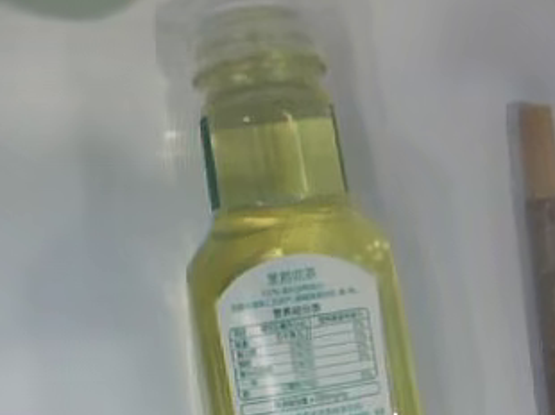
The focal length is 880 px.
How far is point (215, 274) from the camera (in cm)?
23.5
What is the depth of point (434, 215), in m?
0.30
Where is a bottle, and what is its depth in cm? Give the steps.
Pixel: (307, 401)
Edge pixels: (198, 380), (408, 345)
Apparent span = √((408 - 198)² + (380 - 345)²) = 213 px
Physical span ≈ 5.7 cm
Distance from the camera = focal length · physical span / apparent span = 880 · 5.7 / 213 = 23.5 cm
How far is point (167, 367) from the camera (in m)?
0.29
